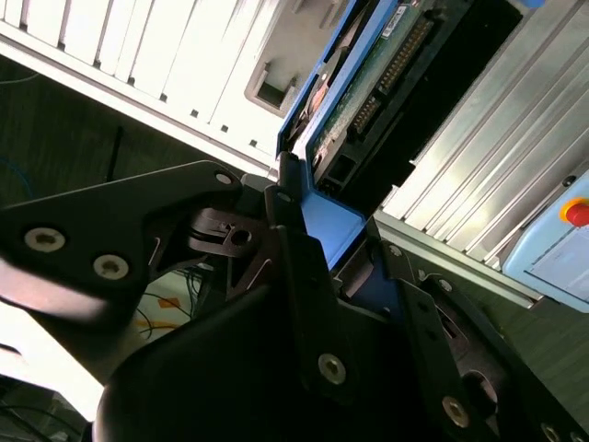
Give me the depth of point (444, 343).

~8.8 centimeters

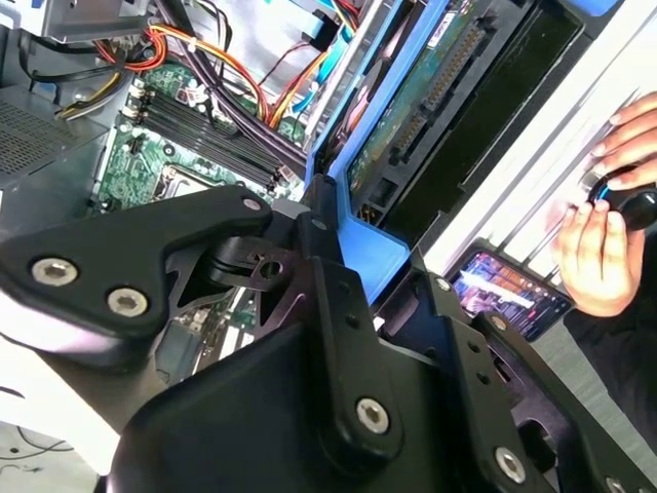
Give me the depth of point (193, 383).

~6.5 centimeters

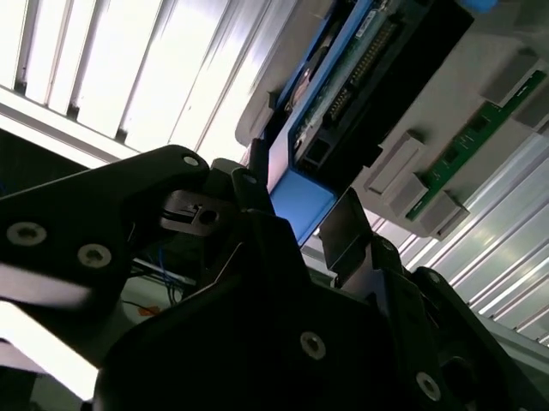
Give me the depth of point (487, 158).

~28.0 centimeters

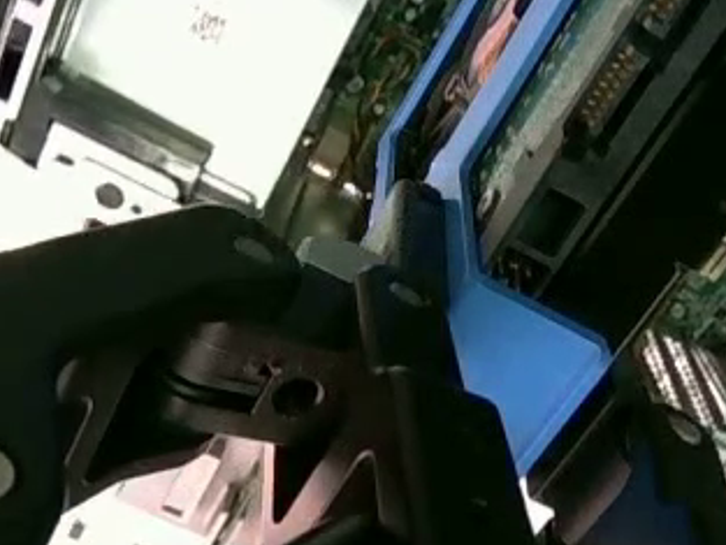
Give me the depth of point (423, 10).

~41.5 centimeters

